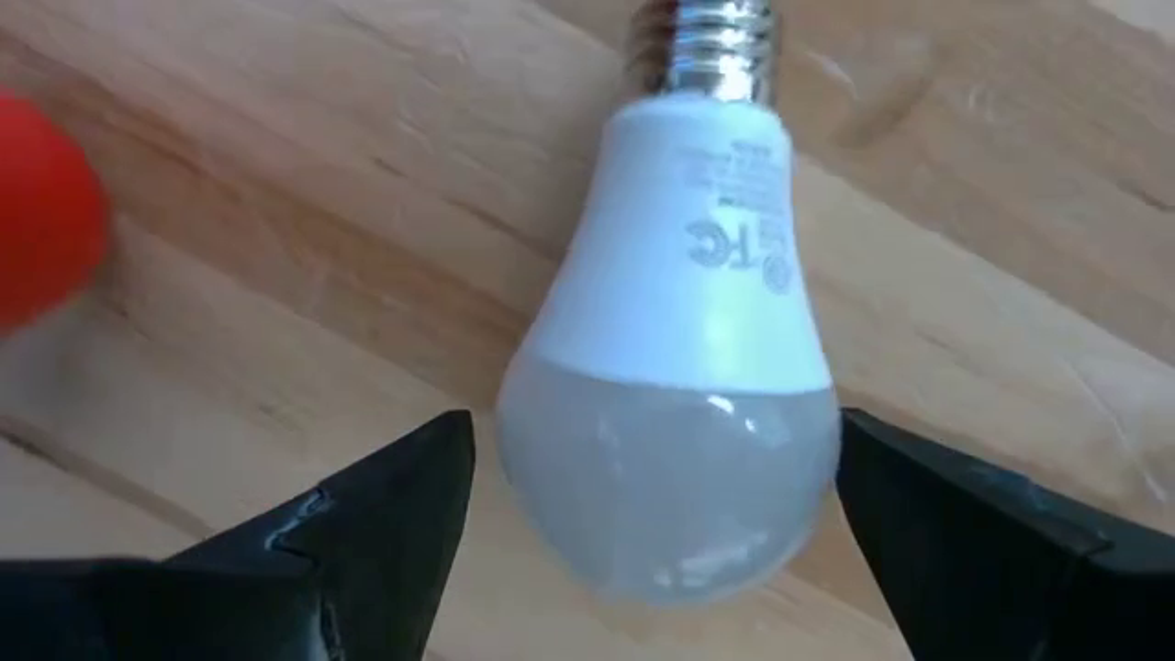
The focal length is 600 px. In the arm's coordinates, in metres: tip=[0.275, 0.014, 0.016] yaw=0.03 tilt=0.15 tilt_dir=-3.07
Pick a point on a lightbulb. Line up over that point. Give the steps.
Lightbulb: pixel (683, 349)
Going straight down, the gripper lands at: (656, 433)
Gap right in the image ≈ 0.004 m
Gap up in the image ≈ 0.023 m
Image right, in the arm's axes = (cos(yaw), sin(yaw)) = (cos(0.03), sin(0.03)) = (1.000, 0.030)
Image up, in the arm's axes = (-sin(yaw), cos(yaw)) = (-0.030, 1.000)
Move = gap right × image right + gap up × image up = 0.004 × (1.000, 0.030) + 0.023 × (-0.030, 1.000) = (0.003, 0.023) m
Goal = tip + move = (0.275, 0.014) + (0.003, 0.023) = (0.278, 0.037) m
Length of the move = √(0.003² + 0.023²) = 0.023 m
Already lined up (within 0.02 m)? 0.023 ≥ 0.02, so no
